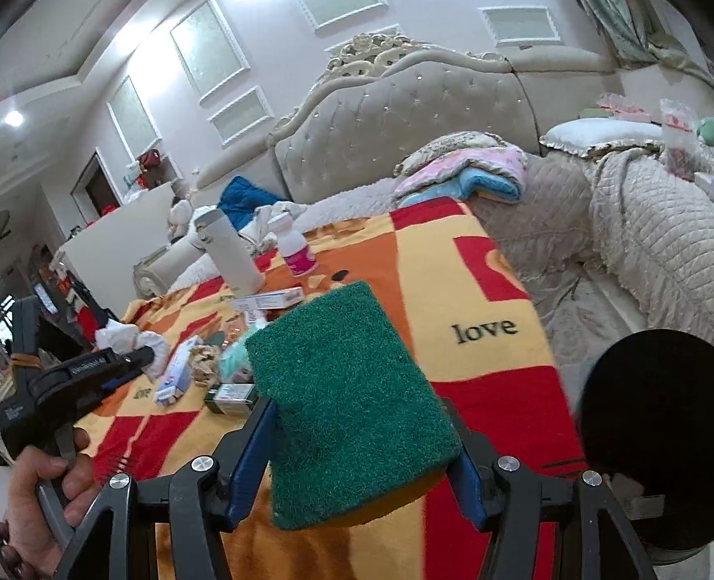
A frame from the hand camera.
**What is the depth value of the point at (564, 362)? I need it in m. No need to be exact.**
0.71 metres

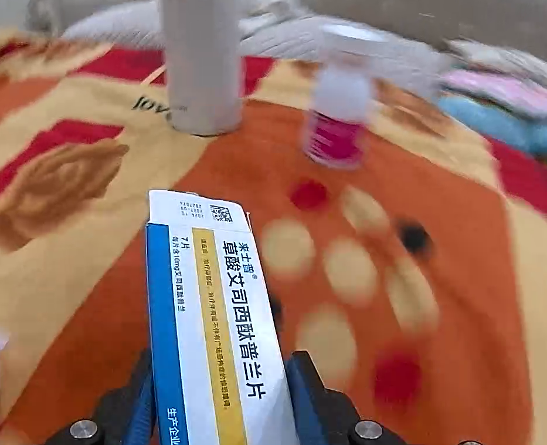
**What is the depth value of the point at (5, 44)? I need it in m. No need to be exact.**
0.49 metres

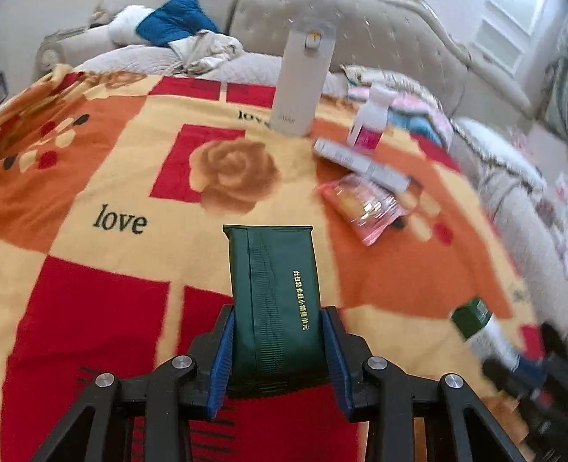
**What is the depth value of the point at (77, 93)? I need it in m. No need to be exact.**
0.35 metres

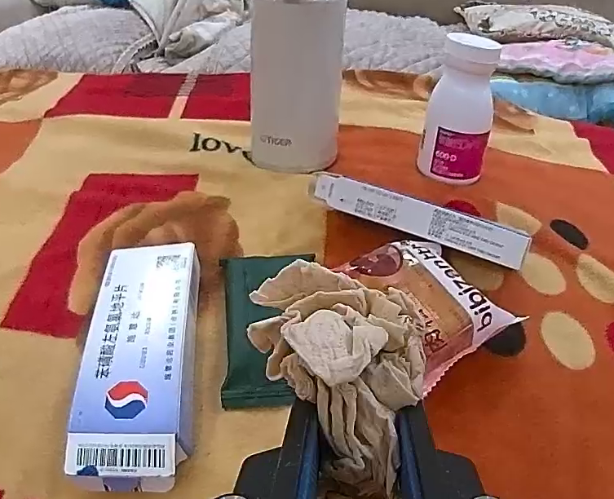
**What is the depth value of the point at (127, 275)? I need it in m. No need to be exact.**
0.24 metres

